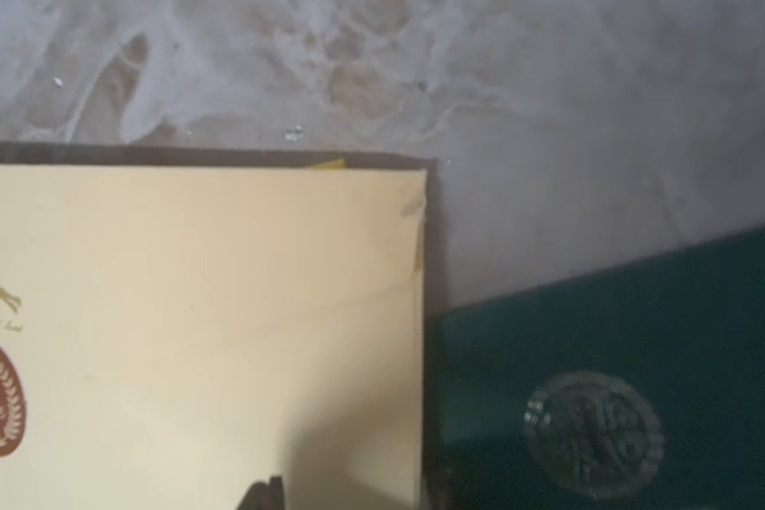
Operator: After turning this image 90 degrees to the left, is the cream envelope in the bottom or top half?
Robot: bottom
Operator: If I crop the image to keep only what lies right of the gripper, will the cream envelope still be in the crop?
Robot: no
